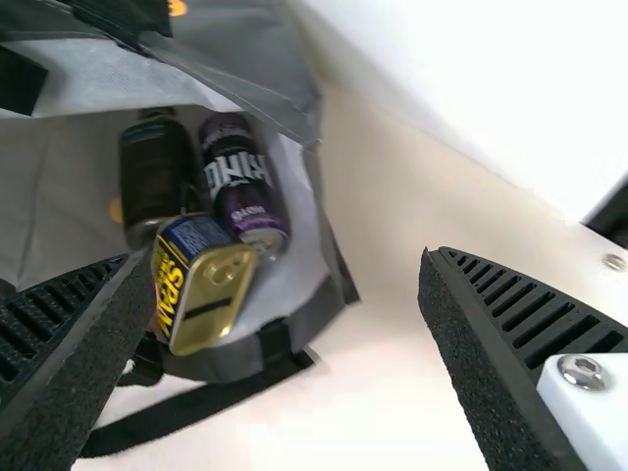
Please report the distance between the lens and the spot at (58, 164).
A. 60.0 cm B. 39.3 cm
B
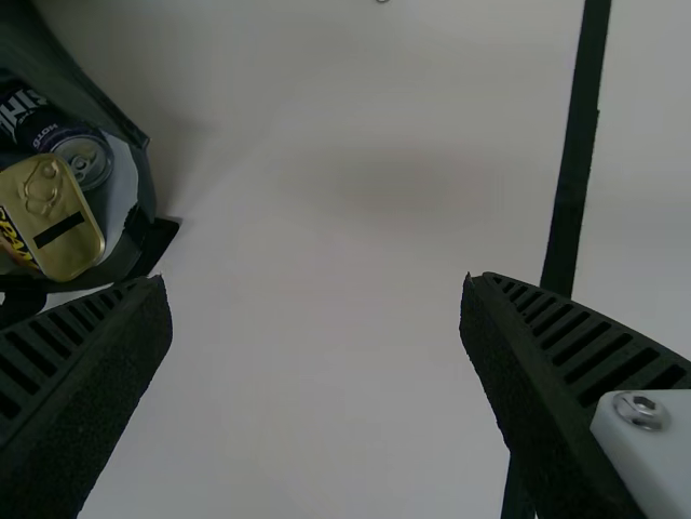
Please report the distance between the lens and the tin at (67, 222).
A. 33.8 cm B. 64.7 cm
A
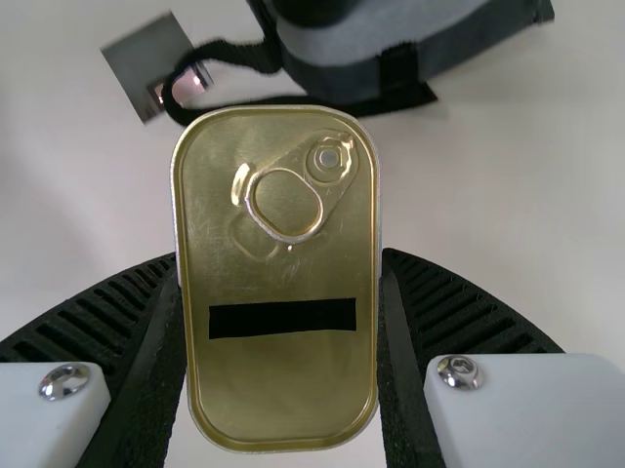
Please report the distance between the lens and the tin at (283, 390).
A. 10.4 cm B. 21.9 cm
A
